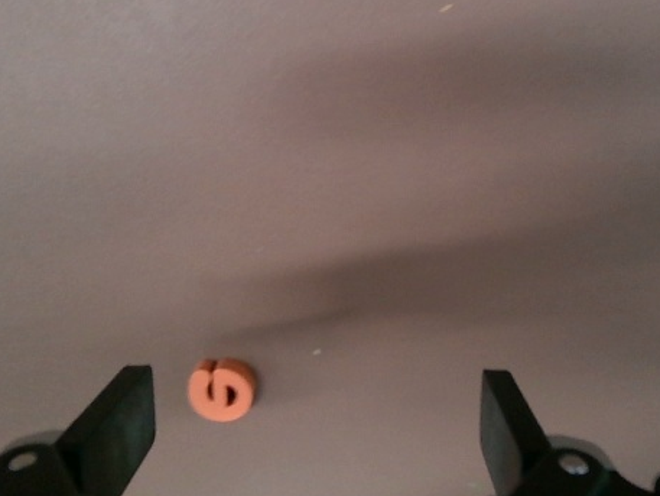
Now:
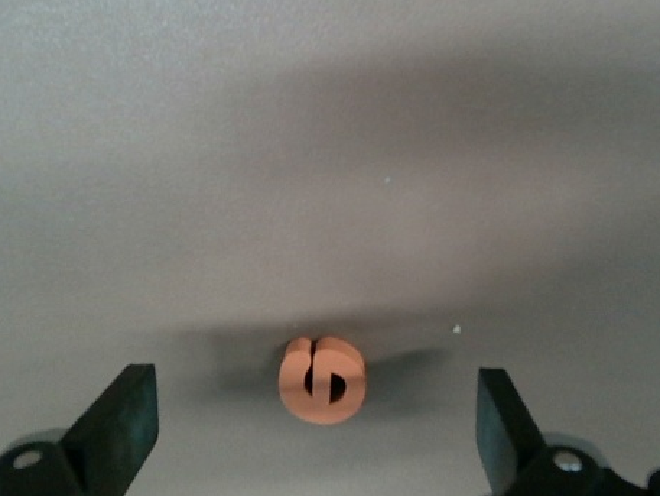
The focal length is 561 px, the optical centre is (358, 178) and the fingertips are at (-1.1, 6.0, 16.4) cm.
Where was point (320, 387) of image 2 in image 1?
[219, 395]
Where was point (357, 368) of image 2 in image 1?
[246, 382]
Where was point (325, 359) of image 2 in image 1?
[221, 376]
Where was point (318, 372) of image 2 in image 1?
[217, 385]
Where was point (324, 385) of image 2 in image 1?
[221, 394]
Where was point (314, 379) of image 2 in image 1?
[214, 389]
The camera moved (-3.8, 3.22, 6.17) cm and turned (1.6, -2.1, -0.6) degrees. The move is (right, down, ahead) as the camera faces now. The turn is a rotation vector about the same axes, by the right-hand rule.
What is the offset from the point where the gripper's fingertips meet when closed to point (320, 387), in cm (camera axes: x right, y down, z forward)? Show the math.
Match in image 1: (219, 395)
Lens distortion: small
Without the rotation = (219, 395) rotated by (-1.6, 2.1, 0.6) degrees = (237, 410)
Shift in x = 237 - 320 = -83 px
Pixels from centre = 237 - 358 = -121 px
Depth = (focal length * move right - pixels from centre * move ahead) / shift = (561 * (-3.8) - (-121) * 6.17) / (-83) = (-2131.8 - (-746.57)) / (-83) = -1385.23 / (-83) = 16.7 cm
Right of the camera = (x - centre x) * depth / focal length = (320 - 358) * 16.7 / 561 = -1.1 cm
Down from the camera = (y - centre y) * depth / focal length = (387 - 178) * 16.7 / 561 = 6.2 cm
From the fingertips = (right, down, depth) - fingertips = (-1.1, 6.2, 16.7) - (-1.1, 6.0, 16.4) = (0.0, 0.2, 0.3) cm
Between the fingers? yes
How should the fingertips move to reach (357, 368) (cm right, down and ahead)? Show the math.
Match in image 1: (246, 382)
Lens distortion: small
Without the rotation = (246, 382) rotated by (-1.6, 2.1, 0.6) degrees = (264, 397)
Shift in x = 264 - 357 = -93 px
Pixels from centre = 264 - 358 = -94 px
Depth = (focal length * move right - pixels from centre * move ahead) / shift = (561 * (-3.8) - (-94) * 6.17) / (-93) = (-2131.8 - (-579.98)) / (-93) = -1551.82 / (-93) = 16.7 cm
Right of the camera = (x - centre x) * depth / focal length = (357 - 358) * 16.7 / 561 = 0.0 cm
Down from the camera = (y - centre y) * depth / focal length = (368 - 178) * 16.7 / 561 = 5.7 cm
From the fingertips = (right, down, depth) - fingertips = (0.0, 5.7, 16.7) - (-1.1, 6.0, 16.4) = (1.1, -0.3, 0.3) cm
Between the fingers? yes
